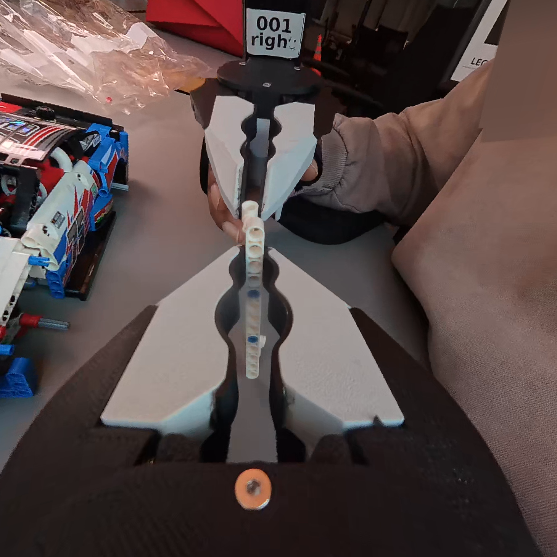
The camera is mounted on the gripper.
What's the difference between how far the surface at (460, 134) is and how far the surface at (474, 441) is from the camera?
A. 46.1 cm
B. 81.7 cm
C. 26.0 cm
C
The surface at (49, 274) from the surface at (156, 341), distance?
A. 23.1 cm
B. 65.6 cm
C. 38.9 cm
D. 13.7 cm
D
Need the farther of the surface at (329, 212) and the surface at (117, 276) from the camera.
A. the surface at (329, 212)
B. the surface at (117, 276)
A
Tell me the distance from the camera to the surface at (313, 169).
A. 19.3 cm
B. 37.5 cm
C. 73.0 cm
D. 142.0 cm
A
Does the surface at (156, 341) lie farther from the camera than the surface at (49, 274)?
A. No
B. Yes
A
